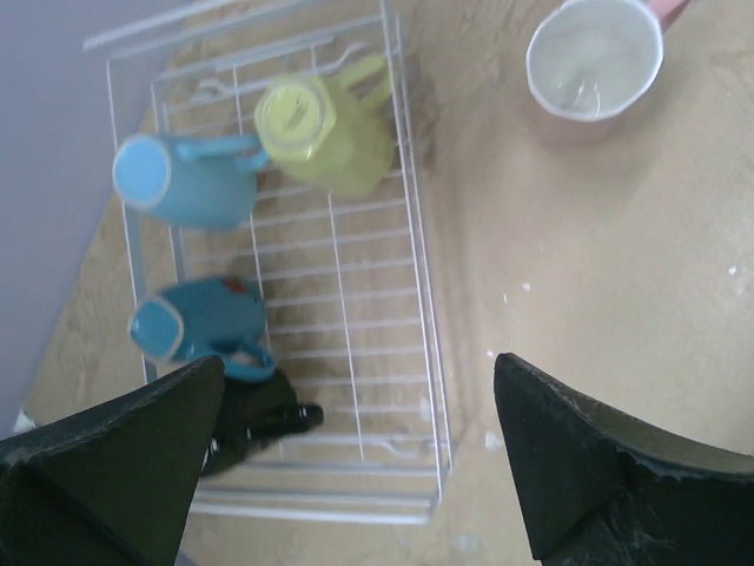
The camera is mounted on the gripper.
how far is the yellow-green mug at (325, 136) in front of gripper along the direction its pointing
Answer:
200mm.
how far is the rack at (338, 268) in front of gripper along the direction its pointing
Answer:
250mm.
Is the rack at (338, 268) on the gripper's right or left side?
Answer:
Left.
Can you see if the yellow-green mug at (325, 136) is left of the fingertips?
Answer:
Yep.
